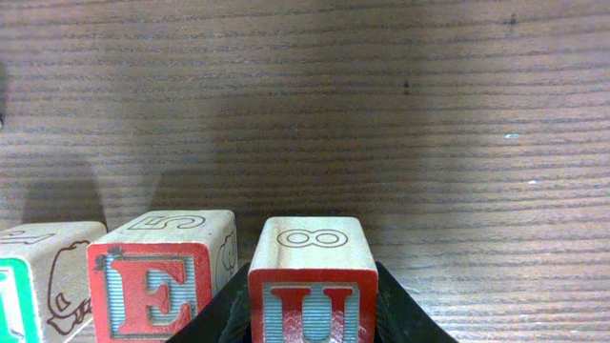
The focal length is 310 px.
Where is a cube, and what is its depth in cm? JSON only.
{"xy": [45, 296], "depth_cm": 7.8}
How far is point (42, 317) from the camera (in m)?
0.077
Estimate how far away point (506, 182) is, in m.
0.103
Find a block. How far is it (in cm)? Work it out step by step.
Location: (312, 274)
Edge pixels: (249, 280), (377, 280)
Size in the image = 377 - 249 = 128 px
Physical size ~ 2.9 cm
Distance from the camera = focal length * physical size / size in the image = 310 * 2.9 / 128 = 7.0 cm
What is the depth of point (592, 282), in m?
0.108
